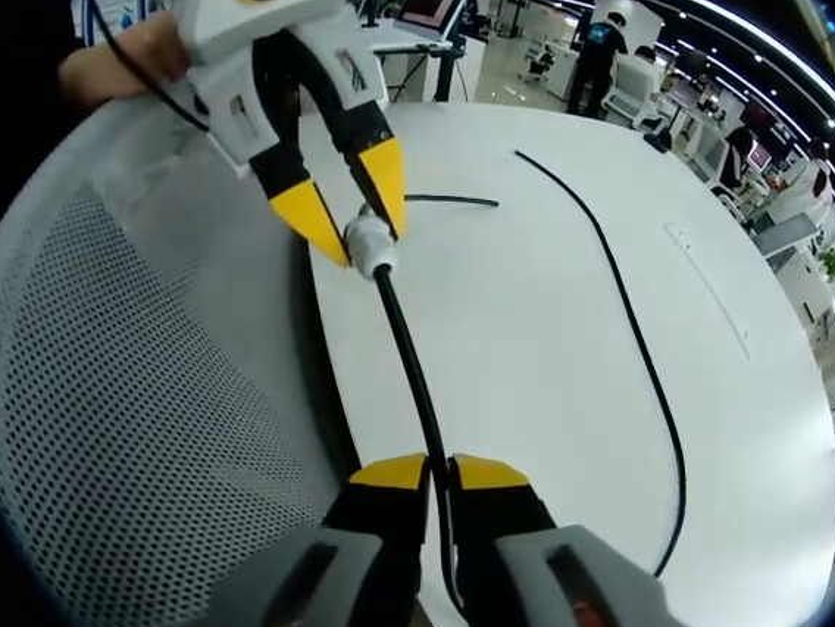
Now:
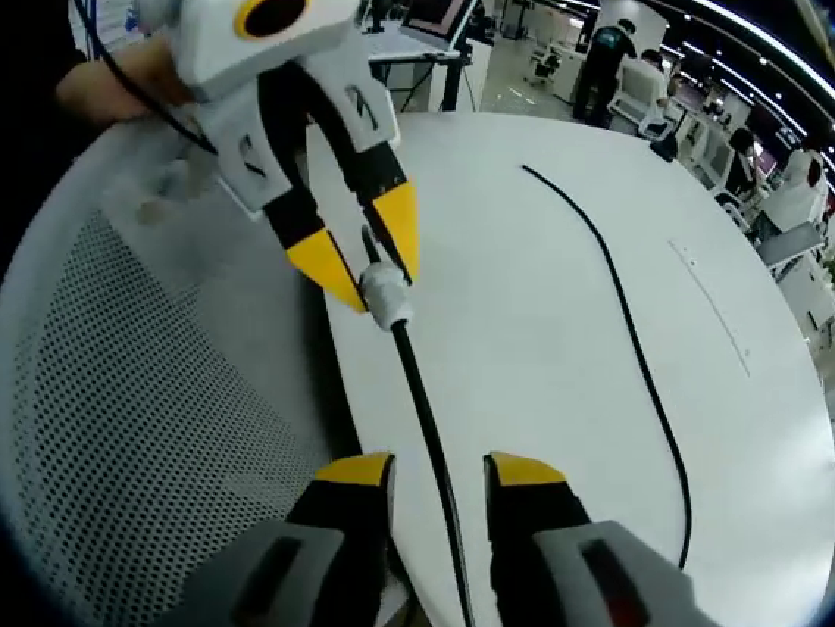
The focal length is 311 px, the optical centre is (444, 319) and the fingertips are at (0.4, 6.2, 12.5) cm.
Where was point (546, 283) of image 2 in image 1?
[540, 264]
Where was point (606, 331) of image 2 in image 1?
[602, 315]
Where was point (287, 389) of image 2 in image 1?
[279, 379]
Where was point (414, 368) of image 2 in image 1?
[401, 321]
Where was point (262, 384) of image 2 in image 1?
[255, 375]
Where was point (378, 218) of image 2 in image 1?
[364, 173]
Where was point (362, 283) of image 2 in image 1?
[346, 236]
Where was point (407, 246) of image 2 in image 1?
[394, 201]
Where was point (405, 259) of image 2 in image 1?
[391, 215]
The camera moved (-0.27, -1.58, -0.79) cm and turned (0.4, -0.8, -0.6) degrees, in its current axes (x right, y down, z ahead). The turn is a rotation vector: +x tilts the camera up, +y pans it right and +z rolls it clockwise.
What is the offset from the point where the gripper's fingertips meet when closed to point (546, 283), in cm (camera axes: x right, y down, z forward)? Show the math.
In image 1: (540, 264)
Lens distortion: small
With the camera's turn undone = (540, 264) rotated by (-0.4, 0.8, 0.6) degrees = (545, 267)
Parallax in y = 267 - 283 = -16 px
Pixels from centre = 267 - 319 = -52 px
Depth = (focal length * move down - pixels from centre * move ahead) / parallax = (311 * (-1.58) - (-52) * (-0.79)) / (-16) = (-491.38 - 41.08) / (-16) = -532.46 / (-16) = 33.3 cm
Right of the camera ~ 11.3 cm
Down from the camera ~ -4.1 cm
From the fingertips = (right, down, depth) - fingertips = (11.3, -4.1, 33.3) - (0.4, 6.2, 12.5) = (10.9, -10.3, 20.8) cm
Is that point where the fingertips would close? no
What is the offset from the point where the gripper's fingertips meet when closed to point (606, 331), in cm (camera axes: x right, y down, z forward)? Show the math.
In image 1: (602, 315)
Lens distortion: too large to triangulate
Depth by eye ~ 31.7 cm
Right of the camera ~ 18.3 cm
Down from the camera ~ 1.4 cm
From the fingertips = (right, down, depth) - fingertips = (18.3, 1.4, 31.7) - (0.4, 6.2, 12.5) = (17.9, -4.8, 19.2) cm
Is that point where the fingertips would close? no
